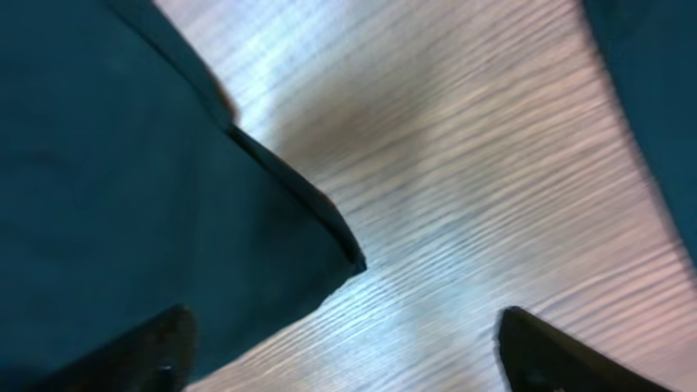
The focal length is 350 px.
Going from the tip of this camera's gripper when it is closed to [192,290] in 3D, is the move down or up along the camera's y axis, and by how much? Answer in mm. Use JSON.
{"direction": "down", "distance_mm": 31}

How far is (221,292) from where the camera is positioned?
0.245 m

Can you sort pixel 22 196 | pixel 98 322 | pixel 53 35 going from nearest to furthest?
pixel 53 35 < pixel 22 196 < pixel 98 322

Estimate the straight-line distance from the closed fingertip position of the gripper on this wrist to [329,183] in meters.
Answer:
0.137

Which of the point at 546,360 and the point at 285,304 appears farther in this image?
the point at 285,304

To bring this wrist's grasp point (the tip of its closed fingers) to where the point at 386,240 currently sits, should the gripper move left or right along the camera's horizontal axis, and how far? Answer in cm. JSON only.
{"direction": "right", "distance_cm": 2.8}

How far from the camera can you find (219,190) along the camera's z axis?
0.725 feet

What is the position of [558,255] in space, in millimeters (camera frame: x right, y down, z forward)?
(149, 42, 245)

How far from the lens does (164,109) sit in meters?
0.204

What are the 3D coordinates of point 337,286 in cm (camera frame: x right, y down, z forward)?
(-0.6, 6.5, 24.8)

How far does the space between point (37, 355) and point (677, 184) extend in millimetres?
461

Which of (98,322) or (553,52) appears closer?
(553,52)

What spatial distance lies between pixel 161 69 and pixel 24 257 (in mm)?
160

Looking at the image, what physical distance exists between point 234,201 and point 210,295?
0.240 feet

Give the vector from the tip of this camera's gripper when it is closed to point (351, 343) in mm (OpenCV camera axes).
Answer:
(5, 77, 170)

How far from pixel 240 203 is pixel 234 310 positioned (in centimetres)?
8.3

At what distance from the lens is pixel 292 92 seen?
20.6cm

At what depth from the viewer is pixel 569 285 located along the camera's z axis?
0.254m

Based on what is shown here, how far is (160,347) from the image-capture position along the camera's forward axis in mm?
77

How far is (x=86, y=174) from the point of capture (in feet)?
0.706

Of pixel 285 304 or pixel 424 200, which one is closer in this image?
pixel 424 200

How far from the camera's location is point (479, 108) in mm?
211

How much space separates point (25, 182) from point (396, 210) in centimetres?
23.2

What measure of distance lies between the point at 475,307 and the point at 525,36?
0.598 ft

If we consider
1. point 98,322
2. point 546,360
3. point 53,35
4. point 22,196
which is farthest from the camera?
point 98,322

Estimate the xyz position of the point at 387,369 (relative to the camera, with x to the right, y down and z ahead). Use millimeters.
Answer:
(33, 137, 274)

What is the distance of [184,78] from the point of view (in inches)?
7.85
